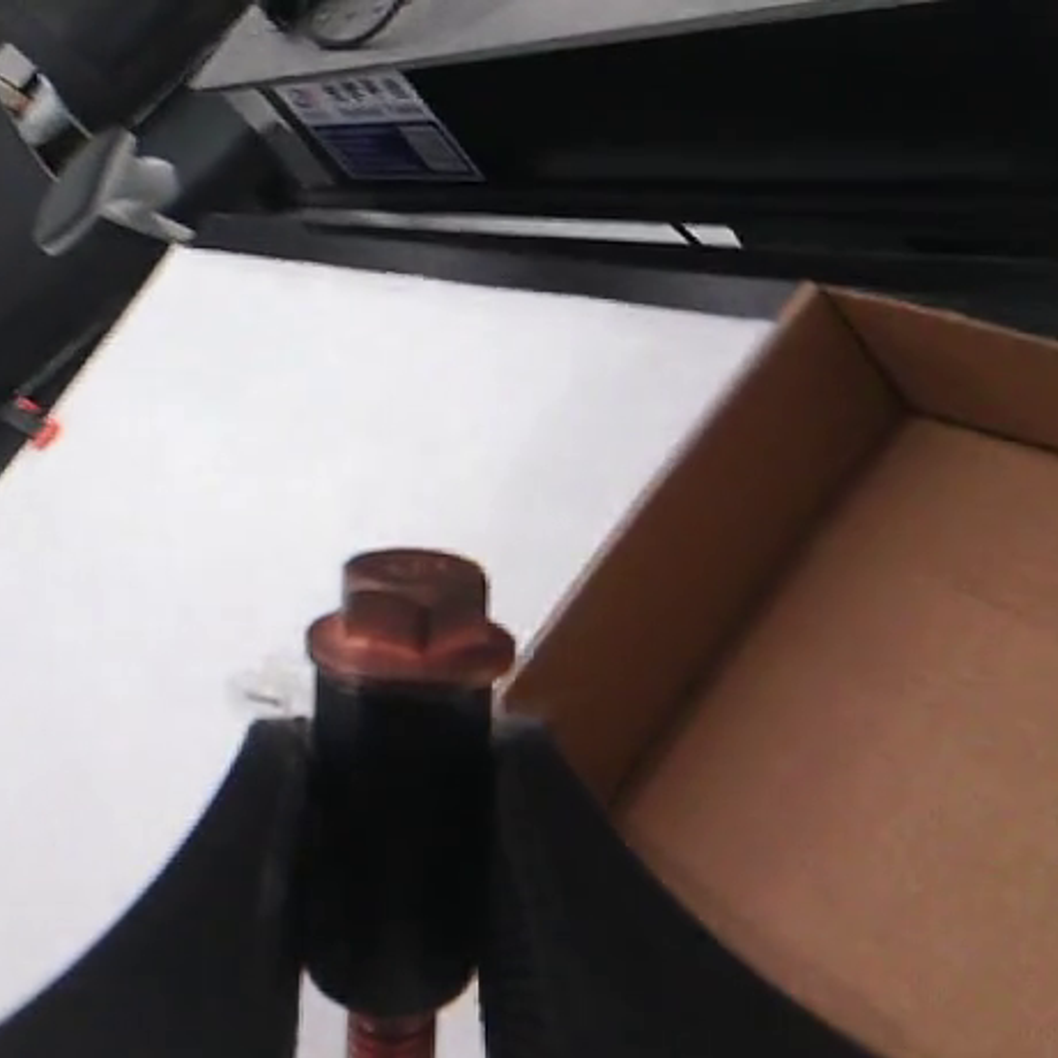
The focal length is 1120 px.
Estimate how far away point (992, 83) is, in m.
0.300
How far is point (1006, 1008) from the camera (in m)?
0.203
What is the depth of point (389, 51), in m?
0.495
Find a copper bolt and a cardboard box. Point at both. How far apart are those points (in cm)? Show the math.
Copper bolt: pixel (415, 626), depth ≈ 10.1 cm
Cardboard box: pixel (829, 679), depth ≈ 25.9 cm
Difference in the image plane ≈ 10.1 cm
Depth difference = 25.9 - 10.1 = 15.8 cm
Total distance = √(difference in the image plane² + depth difference²) = √(10.1² + 15.8²) = 18.8 cm
